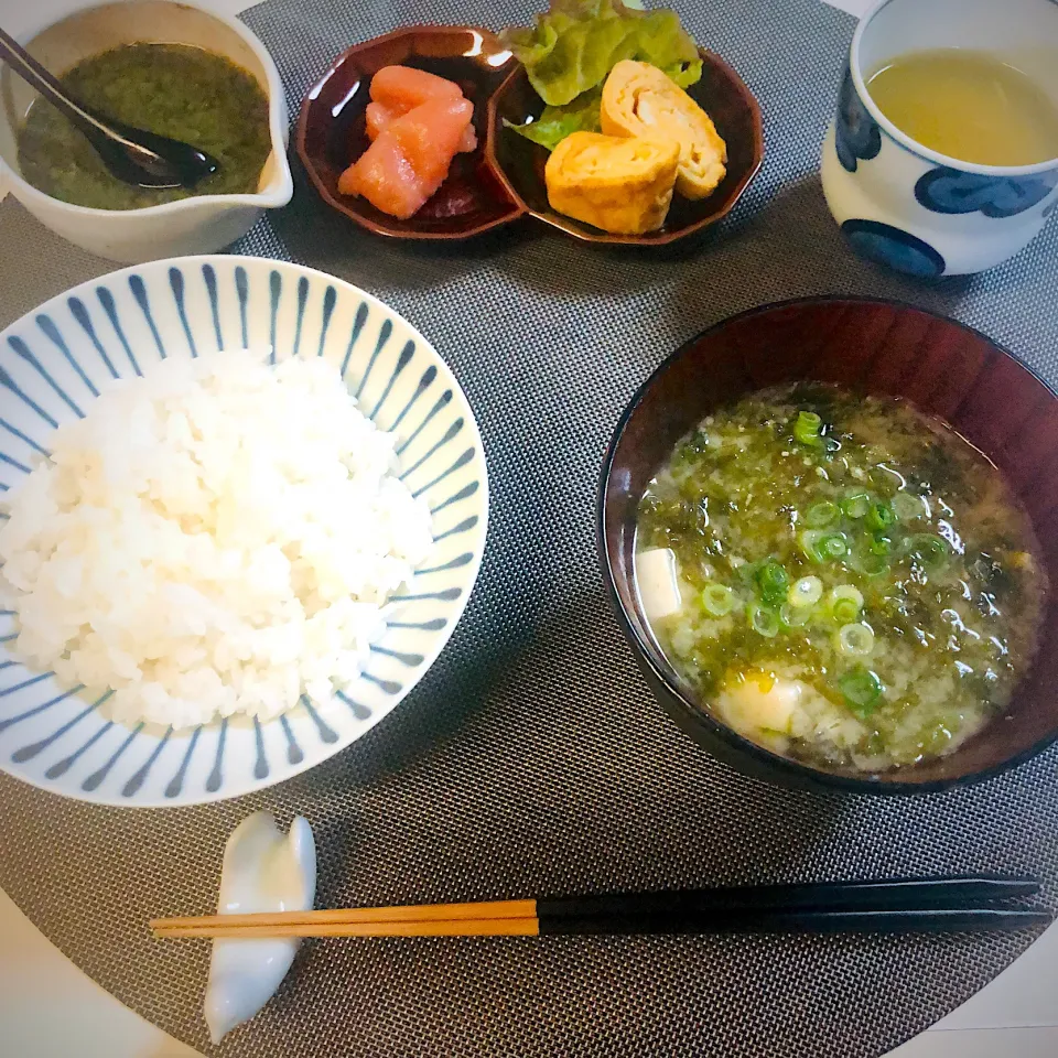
### Is the wooden dish at x=683, y=212 small enough across to fit a 15 centimetres opening?
Yes

### How wide is the white ceramic chopstick rest where the fingers would close on it?
~2.1 centimetres

### What distance separates the white ceramic chopstick rest from the camera?
~31.2 centimetres

### I'm curious how long the white ceramic chopstick rest is.
~5.8 centimetres

### Can u tell how long the rolled omelet at x=665, y=120 is
~4.6 centimetres

